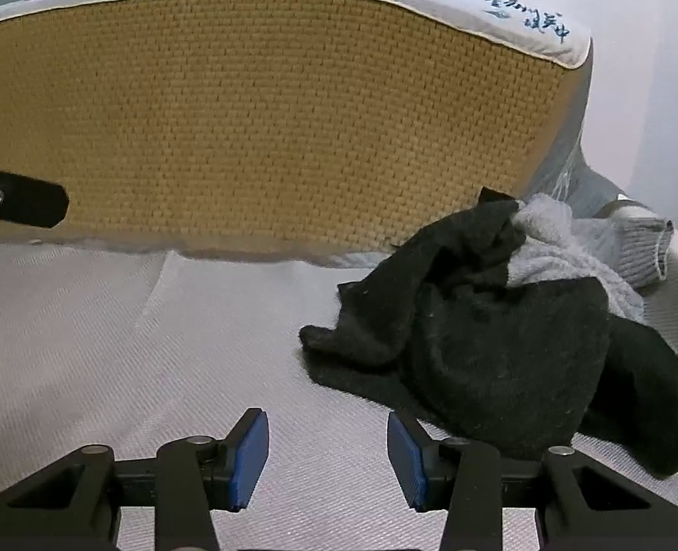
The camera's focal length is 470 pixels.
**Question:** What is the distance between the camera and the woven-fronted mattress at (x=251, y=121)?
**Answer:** It's 66.3cm away.

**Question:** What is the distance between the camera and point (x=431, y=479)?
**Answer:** It's 9.3cm away.

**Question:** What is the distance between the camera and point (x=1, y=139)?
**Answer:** It's 62.2cm away.

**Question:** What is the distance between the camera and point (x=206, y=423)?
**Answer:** It's 42.0cm away.

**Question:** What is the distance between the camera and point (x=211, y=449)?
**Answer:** It's 10.0cm away.

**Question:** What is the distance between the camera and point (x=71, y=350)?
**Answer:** It's 47.7cm away.

